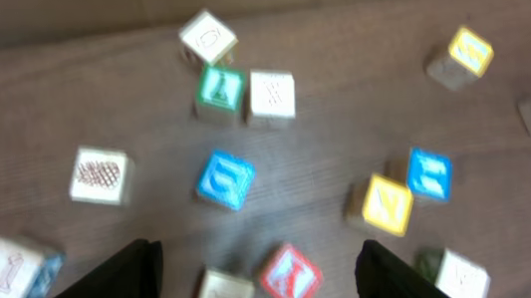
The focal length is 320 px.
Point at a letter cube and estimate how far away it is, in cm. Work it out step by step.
Position in the image: (381, 203)
Edge pixels: (374, 227), (387, 178)
Size in the image = sqrt((387 - 374)^2 + (227 - 178)^2) = 51 px
Physical size ≈ 3.4 cm
Depth = focal length * physical size / size in the image = 320 * 3.4 / 51 = 21.3 cm
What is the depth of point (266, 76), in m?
0.229
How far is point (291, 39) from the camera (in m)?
0.273
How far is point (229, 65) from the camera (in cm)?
26.0
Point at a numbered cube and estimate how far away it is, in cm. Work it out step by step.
Position in the image: (458, 66)
Edge pixels: (447, 48), (479, 77)
Size in the image = sqrt((479 - 447)^2 + (77 - 48)^2) = 43 px
Physical size ≈ 3.4 cm
Depth = focal length * physical size / size in the image = 320 * 3.4 / 43 = 25.3 cm
